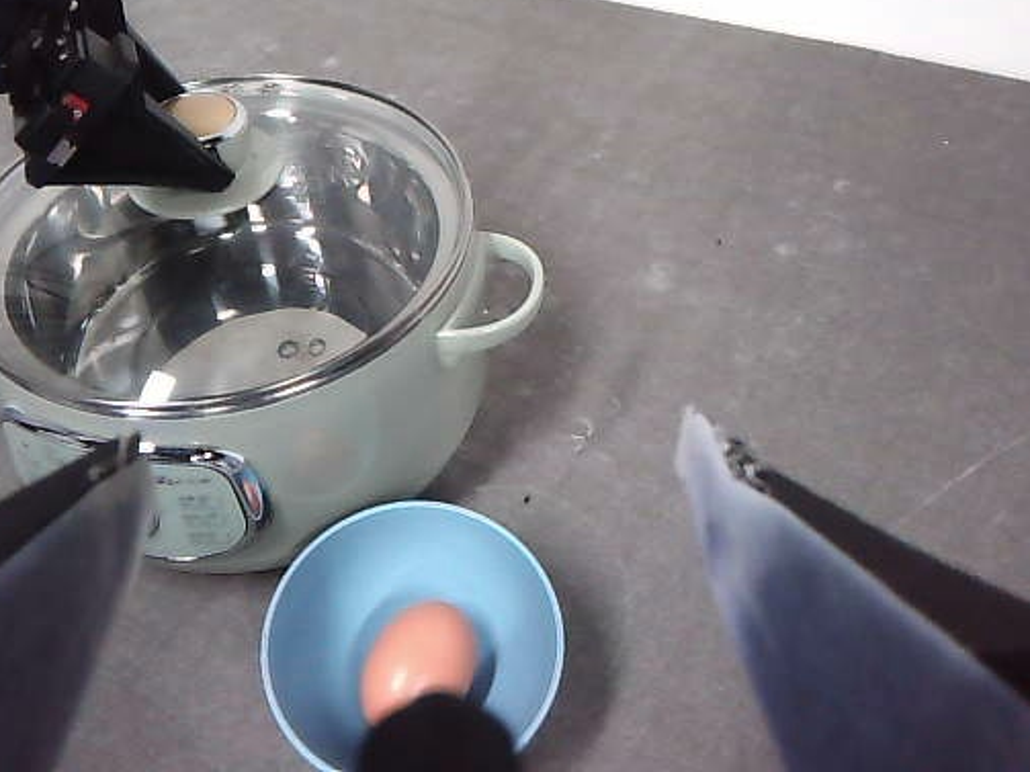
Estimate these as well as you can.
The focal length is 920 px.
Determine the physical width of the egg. 1.3 inches or so.
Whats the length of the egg It's 2.0 inches long.
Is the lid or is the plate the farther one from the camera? The lid.
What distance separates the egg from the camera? Depth: 14.9 inches.
